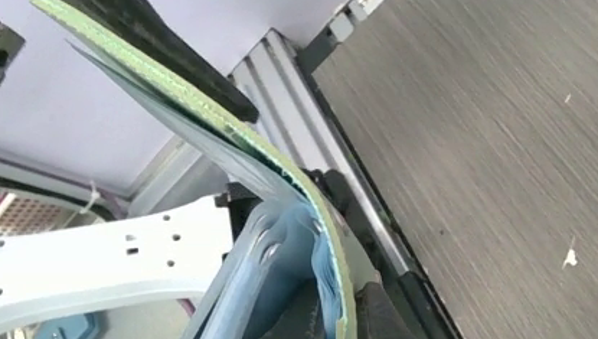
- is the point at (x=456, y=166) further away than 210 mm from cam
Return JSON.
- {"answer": true}
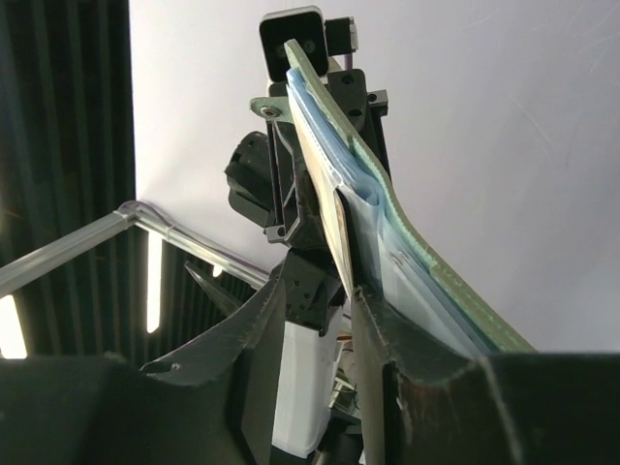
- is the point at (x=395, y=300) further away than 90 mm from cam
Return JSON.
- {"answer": true}
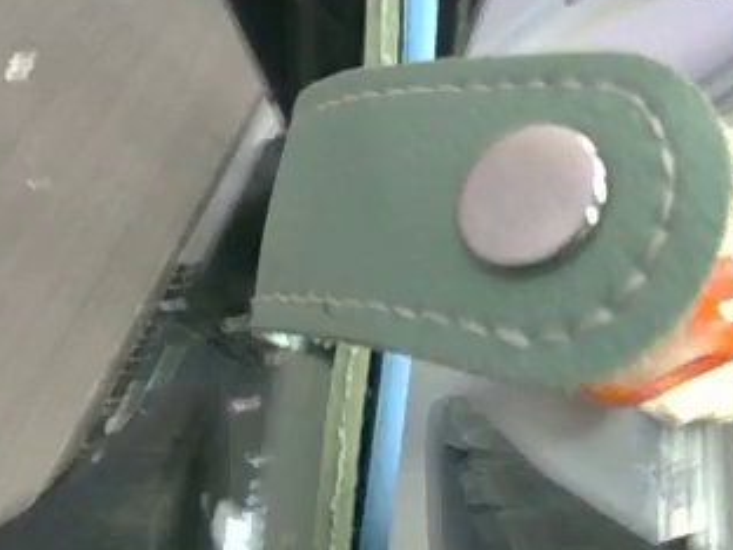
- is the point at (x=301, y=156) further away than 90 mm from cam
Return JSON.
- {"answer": true}
